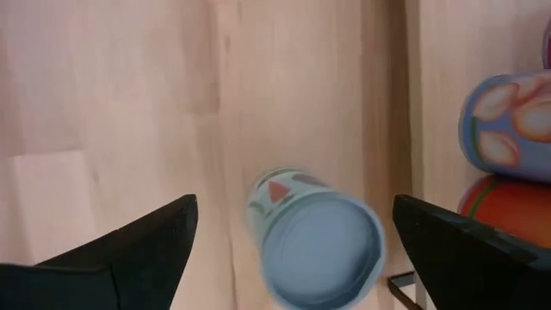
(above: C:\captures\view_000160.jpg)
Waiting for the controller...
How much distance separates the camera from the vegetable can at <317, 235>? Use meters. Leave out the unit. 0.135
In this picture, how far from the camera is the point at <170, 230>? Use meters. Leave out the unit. 0.083
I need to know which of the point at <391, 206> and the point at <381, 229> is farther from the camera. point at <391, 206>
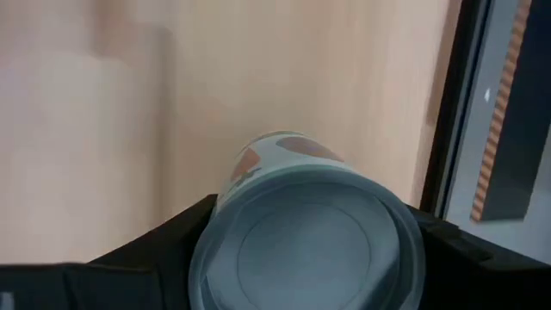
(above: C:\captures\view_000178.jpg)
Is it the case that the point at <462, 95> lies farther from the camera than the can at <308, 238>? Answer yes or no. Yes
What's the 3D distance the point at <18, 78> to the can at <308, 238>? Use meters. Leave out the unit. 0.207
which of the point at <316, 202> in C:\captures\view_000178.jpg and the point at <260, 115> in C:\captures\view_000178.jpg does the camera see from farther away point at <260, 115> in C:\captures\view_000178.jpg
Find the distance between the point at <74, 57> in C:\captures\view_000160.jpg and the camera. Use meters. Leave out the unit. 0.175
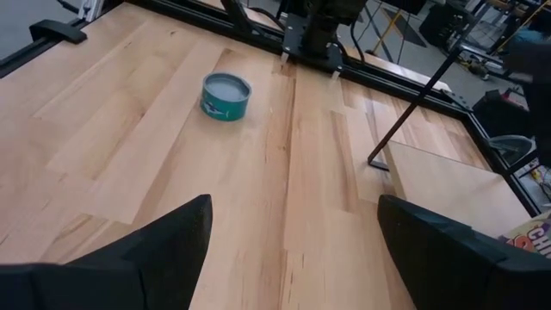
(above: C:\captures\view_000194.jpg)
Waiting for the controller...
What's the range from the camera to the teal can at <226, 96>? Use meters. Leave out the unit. 0.369
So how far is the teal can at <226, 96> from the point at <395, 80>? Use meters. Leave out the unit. 0.420
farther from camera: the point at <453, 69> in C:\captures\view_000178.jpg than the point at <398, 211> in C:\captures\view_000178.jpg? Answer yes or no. Yes
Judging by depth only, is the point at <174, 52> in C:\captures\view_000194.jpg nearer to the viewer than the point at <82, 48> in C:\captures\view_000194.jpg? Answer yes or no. No
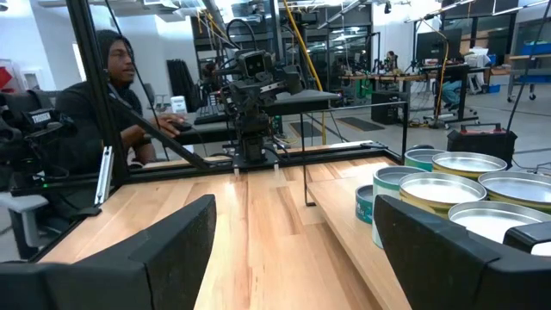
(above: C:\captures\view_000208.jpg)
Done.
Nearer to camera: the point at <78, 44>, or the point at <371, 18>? point at <78, 44>
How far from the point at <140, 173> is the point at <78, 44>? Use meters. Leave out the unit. 0.347
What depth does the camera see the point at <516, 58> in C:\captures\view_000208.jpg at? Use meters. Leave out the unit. 4.196
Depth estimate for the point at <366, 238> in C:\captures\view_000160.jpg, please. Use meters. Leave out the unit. 0.141
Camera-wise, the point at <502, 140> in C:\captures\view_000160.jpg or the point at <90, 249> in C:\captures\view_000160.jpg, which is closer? point at <90, 249> in C:\captures\view_000160.jpg
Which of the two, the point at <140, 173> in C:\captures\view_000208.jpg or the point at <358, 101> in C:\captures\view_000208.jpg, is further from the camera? point at <358, 101> in C:\captures\view_000208.jpg
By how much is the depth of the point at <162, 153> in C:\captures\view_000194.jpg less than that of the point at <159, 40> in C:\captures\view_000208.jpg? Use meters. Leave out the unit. 4.408
